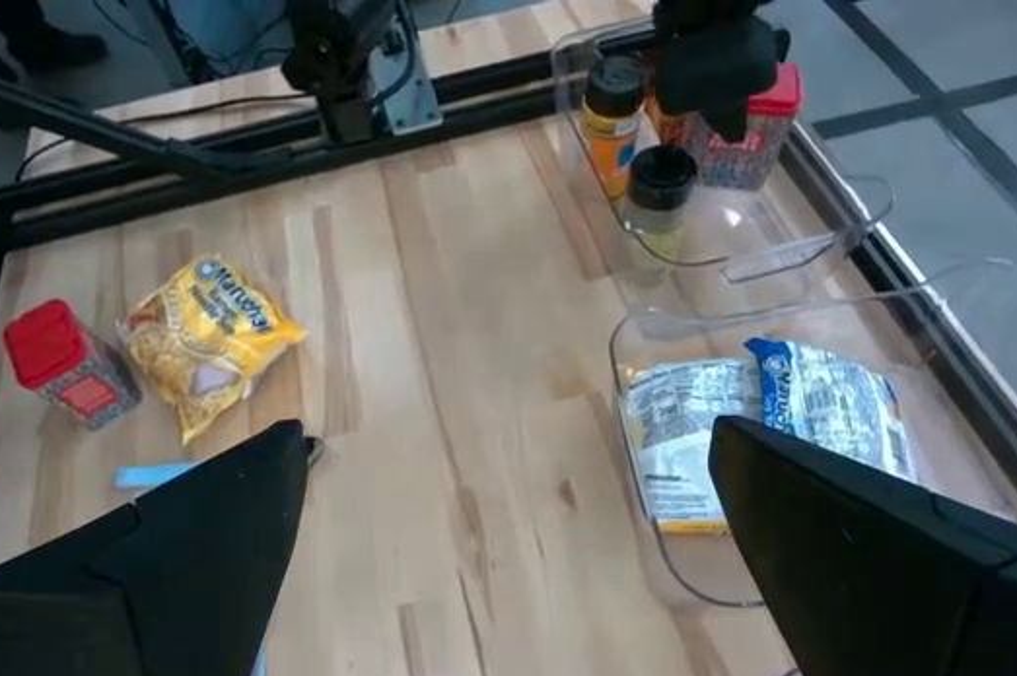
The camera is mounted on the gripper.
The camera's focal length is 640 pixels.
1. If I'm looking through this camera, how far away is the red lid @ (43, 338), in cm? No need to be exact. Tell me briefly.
About 44 centimeters from the camera.
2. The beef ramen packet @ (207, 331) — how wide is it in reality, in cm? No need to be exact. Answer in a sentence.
My estimate is 11 centimeters.
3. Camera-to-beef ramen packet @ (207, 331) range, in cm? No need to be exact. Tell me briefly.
48 centimeters from the camera.
